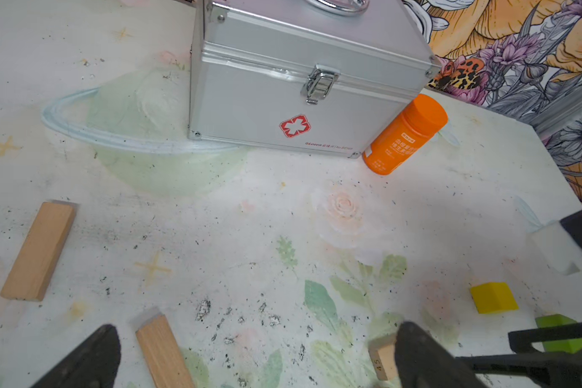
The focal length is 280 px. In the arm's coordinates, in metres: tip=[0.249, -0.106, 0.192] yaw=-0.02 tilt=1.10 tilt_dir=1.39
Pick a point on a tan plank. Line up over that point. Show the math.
Tan plank: pixel (26, 282)
Going straight down, the gripper lands at: (191, 373)
Error right in the picture ≈ -0.133 m
Error up in the picture ≈ 0.055 m
Picture right, in the arm's axes = (cos(yaw), sin(yaw)) = (cos(-0.02), sin(-0.02)) = (1.000, -0.020)
Picture up, in the arm's axes = (-sin(yaw), cos(yaw)) = (0.020, 1.000)
Move = error right * picture right + error up * picture up = -0.133 * (1.000, -0.020) + 0.055 * (0.020, 1.000) = (-0.132, 0.058) m
Goal = tip + move = (0.249, -0.106) + (-0.132, 0.058) = (0.117, -0.048) m
Length of the move = sqrt((-0.132)^2 + 0.058^2) = 0.144 m
Already lined up (within 0.02 m)? 0.144 >= 0.02, so no
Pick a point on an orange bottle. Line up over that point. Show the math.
Orange bottle: pixel (419, 121)
Going straight down, the gripper lands at: (191, 373)
Error right in the picture ≈ 0.236 m
Error up in the picture ≈ 0.243 m
Picture right, in the arm's axes = (cos(yaw), sin(yaw)) = (cos(-0.02), sin(-0.02)) = (1.000, -0.020)
Picture up, in the arm's axes = (-sin(yaw), cos(yaw)) = (0.020, 1.000)
Move = error right * picture right + error up * picture up = 0.236 * (1.000, -0.020) + 0.243 * (0.020, 1.000) = (0.241, 0.238) m
Goal = tip + move = (0.249, -0.106) + (0.241, 0.238) = (0.490, 0.132) m
Length of the move = sqrt(0.241^2 + 0.238^2) = 0.339 m
Already lined up (within 0.02 m)? 0.339 >= 0.02, so no
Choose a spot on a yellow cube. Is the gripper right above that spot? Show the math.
Yellow cube: pixel (493, 297)
Going straight down, the gripper lands at: (191, 373)
Error right in the picture ≈ 0.350 m
Error up in the picture ≈ 0.074 m
Picture right, in the arm's axes = (cos(yaw), sin(yaw)) = (cos(-0.02), sin(-0.02)) = (1.000, -0.020)
Picture up, in the arm's axes = (-sin(yaw), cos(yaw)) = (0.020, 1.000)
Move = error right * picture right + error up * picture up = 0.350 * (1.000, -0.020) + 0.074 * (0.020, 1.000) = (0.351, 0.067) m
Goal = tip + move = (0.249, -0.106) + (0.351, 0.067) = (0.600, -0.039) m
Length of the move = sqrt(0.351^2 + 0.067^2) = 0.357 m
Lined up (within 0.02 m)? 0.357 >= 0.02, so no
